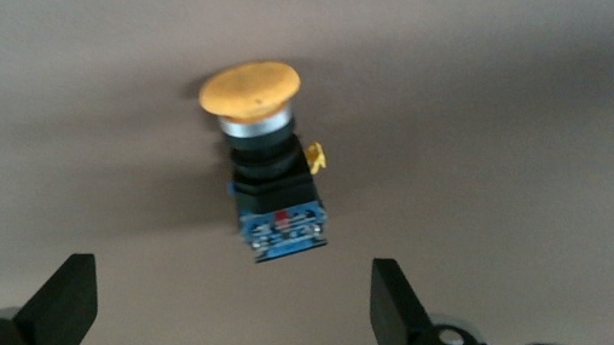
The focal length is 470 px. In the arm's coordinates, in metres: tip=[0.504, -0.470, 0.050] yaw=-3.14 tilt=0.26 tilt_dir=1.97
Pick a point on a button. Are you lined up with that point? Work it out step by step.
Button: pixel (262, 162)
Spot straight below the gripper: (228, 202)
Offset right in the image ≈ 0.013 m
Offset up in the image ≈ 0.034 m
Image right, in the arm's axes = (cos(yaw), sin(yaw)) = (cos(-3.14), sin(-3.14)) = (-1.000, -0.002)
Image up, in the arm's axes = (-sin(yaw), cos(yaw)) = (0.002, -1.000)
Move = offset right · image right + offset up · image up = 0.013 · (-1.000, -0.002) + 0.034 · (0.002, -1.000) = (-0.013, -0.034) m
Goal = tip + move = (0.504, -0.470) + (-0.013, -0.034) = (0.491, -0.504) m
Distance to move = √((-0.013)² + (-0.034)²) = 0.036 m
Lined up (within 0.02 m)? 0.036 ≥ 0.02, so no
